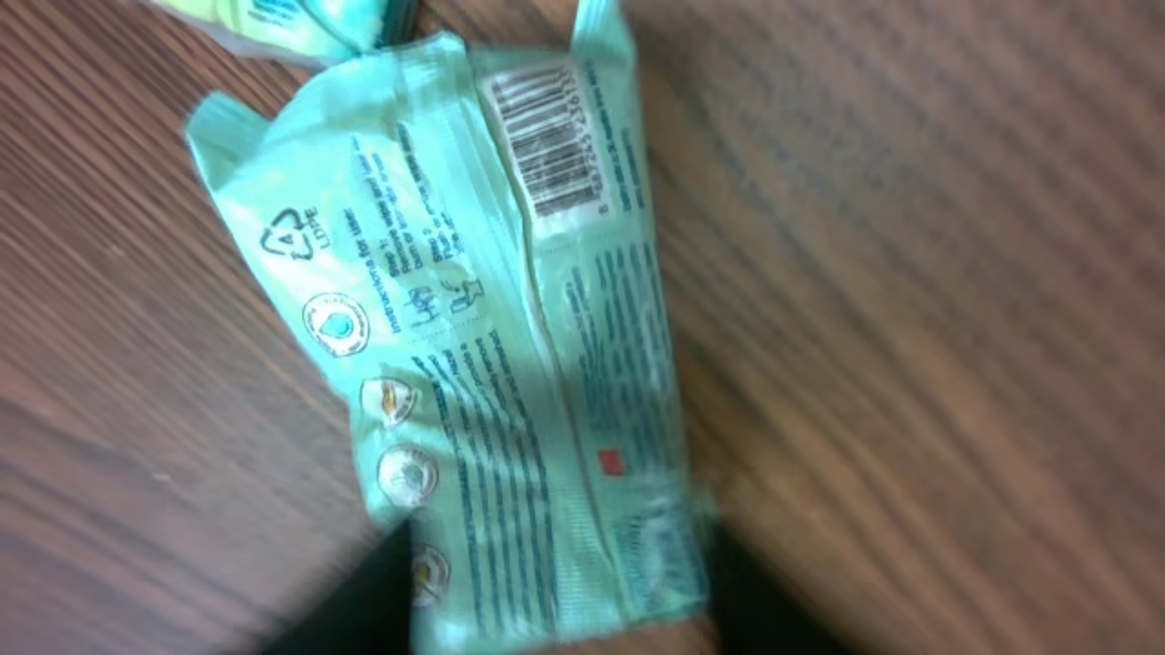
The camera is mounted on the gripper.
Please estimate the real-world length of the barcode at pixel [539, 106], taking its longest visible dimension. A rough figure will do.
2 cm.
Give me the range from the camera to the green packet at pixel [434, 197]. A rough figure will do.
8 cm.
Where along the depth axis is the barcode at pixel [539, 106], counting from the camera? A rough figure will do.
8 cm.
